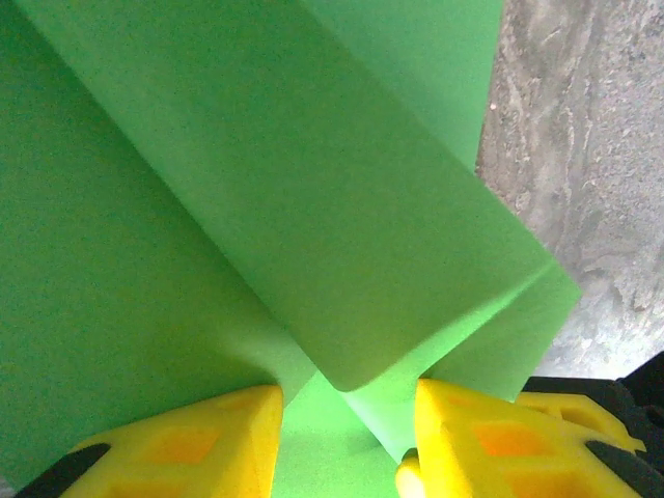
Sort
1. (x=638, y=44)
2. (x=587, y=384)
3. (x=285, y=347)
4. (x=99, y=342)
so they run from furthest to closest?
(x=587, y=384) → (x=638, y=44) → (x=285, y=347) → (x=99, y=342)

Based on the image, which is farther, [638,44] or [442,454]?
[638,44]

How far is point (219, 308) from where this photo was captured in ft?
0.23

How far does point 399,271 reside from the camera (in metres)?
0.07

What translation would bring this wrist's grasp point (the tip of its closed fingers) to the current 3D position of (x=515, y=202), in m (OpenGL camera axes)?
(0.047, 0.048, -0.017)

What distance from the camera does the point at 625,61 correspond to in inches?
4.27

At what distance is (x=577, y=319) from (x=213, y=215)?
177 millimetres

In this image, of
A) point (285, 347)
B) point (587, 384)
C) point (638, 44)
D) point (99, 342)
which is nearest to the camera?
point (99, 342)

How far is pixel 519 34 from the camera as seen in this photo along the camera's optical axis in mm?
83

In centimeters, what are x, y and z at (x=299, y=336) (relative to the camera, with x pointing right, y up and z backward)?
(-0.7, -1.6, -7.6)

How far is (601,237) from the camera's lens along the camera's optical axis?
15.4cm

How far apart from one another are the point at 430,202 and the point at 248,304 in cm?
3.6

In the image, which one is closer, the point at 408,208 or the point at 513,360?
the point at 408,208

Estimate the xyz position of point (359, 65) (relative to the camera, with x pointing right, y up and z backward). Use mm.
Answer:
(3, 27, -60)

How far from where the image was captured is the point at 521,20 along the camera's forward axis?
0.08 meters

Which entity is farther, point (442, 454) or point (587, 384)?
point (587, 384)

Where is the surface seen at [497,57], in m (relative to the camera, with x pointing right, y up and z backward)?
(0.033, 0.039, -0.082)

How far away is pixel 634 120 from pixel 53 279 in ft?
0.51

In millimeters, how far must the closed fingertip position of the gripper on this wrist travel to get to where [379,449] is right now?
41

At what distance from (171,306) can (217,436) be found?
23 mm

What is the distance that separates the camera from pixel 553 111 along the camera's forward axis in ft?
0.33

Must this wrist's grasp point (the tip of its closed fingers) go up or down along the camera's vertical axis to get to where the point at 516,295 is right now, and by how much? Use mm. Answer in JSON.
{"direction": "up", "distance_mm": 26}

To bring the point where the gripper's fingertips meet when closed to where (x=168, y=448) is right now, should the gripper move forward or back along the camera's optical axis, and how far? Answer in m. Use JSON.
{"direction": "back", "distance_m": 0.024}

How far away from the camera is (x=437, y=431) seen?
0.07m

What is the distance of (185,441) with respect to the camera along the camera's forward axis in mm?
71

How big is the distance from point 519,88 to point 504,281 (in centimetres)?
4.5
